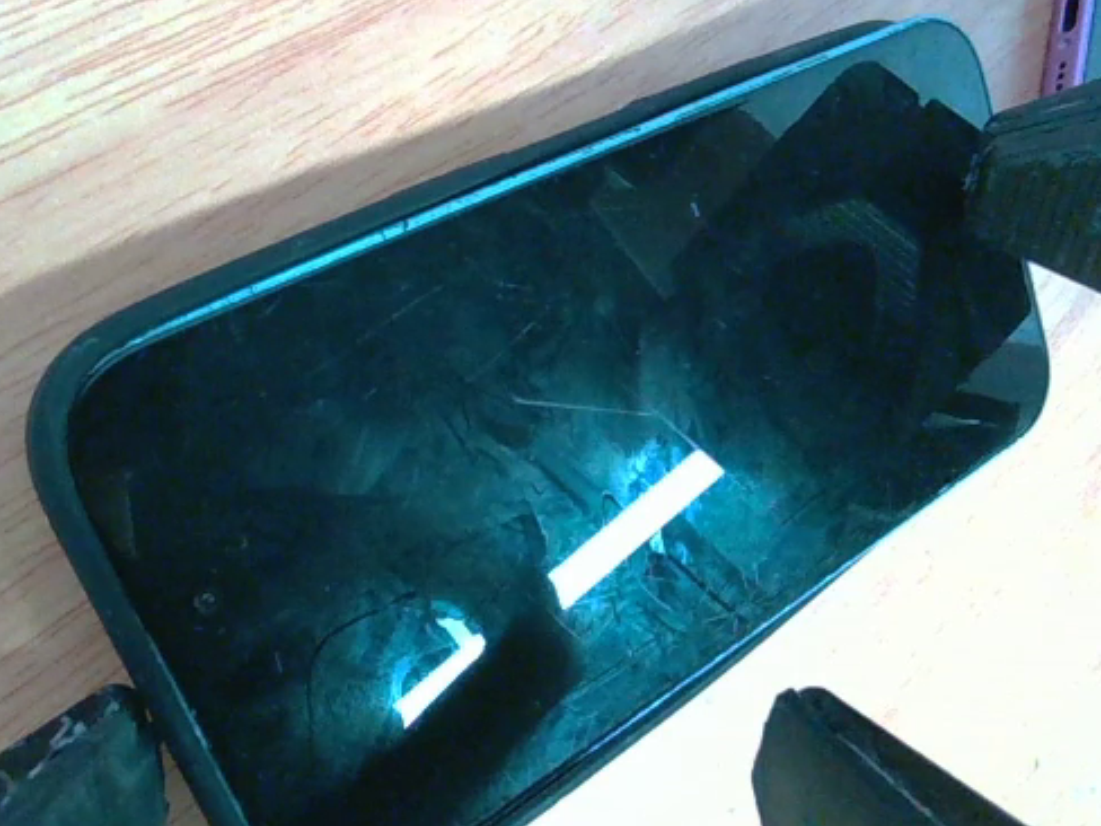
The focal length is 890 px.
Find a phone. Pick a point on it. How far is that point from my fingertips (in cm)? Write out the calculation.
Where the fingertips would meet: pixel (463, 735), depth ≈ 9.5 cm
Phone: pixel (427, 495), depth ≈ 10.4 cm
Forward = object depth - fingertip depth = 10.4 - 9.5 = 0.9 cm
Right of the fingertips ≈ -0.4 cm
Down from the fingertips ≈ -2.5 cm
Distance = sqrt(forward^2 + right^2 + down^2) = sqrt(0.9^2 + (-0.4)^2 + (-2.5)^2) = 2.7 cm
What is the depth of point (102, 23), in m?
0.099
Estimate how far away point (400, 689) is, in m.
0.103
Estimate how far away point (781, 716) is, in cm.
8.8
